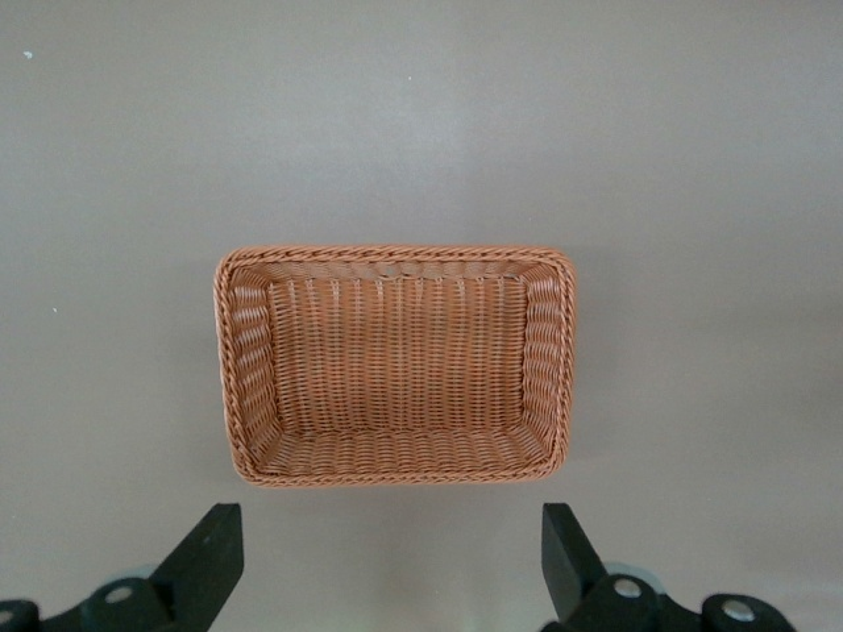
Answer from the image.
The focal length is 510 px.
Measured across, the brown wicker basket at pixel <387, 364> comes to 24 cm.
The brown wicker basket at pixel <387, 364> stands 6 cm high.
